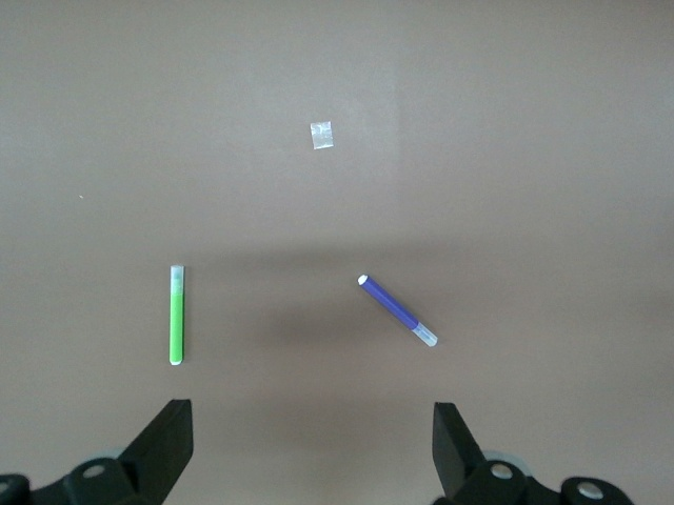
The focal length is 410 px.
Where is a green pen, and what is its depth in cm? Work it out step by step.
Location: (176, 328)
Endpoints: (176, 265), (176, 364)
Apparent size = 364 - 265 = 99 px
Actual size ≈ 13.3 cm
Depth = focal length × actual size / apparent size = 410 × 13.3 / 99 = 55.1 cm
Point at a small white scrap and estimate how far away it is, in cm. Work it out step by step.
Location: (321, 130)
Endpoints: (320, 122), (323, 148)
Apparent size = √((323 - 320)² + (148 - 122)²) = 26 px
Actual size ≈ 3.0 cm
Depth = focal length × actual size / apparent size = 410 × 3.0 / 26 = 47.3 cm
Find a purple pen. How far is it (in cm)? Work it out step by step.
Location: (365, 281)
Endpoints: (359, 276), (435, 343)
Apparent size = √((435 - 359)² + (343 - 276)²) = 101 px
Actual size ≈ 13.5 cm
Depth = focal length × actual size / apparent size = 410 × 13.5 / 101 = 54.8 cm
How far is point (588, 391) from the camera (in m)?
0.557
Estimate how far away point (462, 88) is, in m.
0.473
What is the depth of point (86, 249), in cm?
50.9
